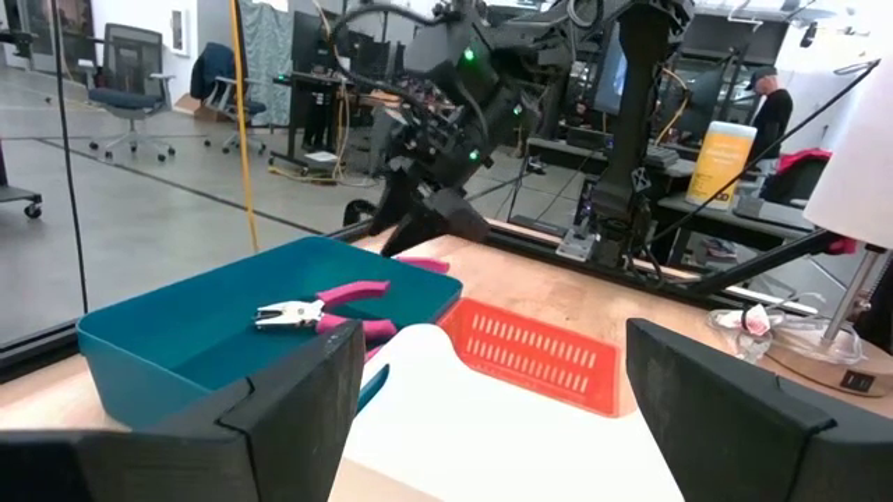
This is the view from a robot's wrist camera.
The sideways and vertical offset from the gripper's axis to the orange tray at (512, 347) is 2.0 in to the right and 7.2 in down.
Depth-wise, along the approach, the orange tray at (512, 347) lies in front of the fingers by 11.6 in.
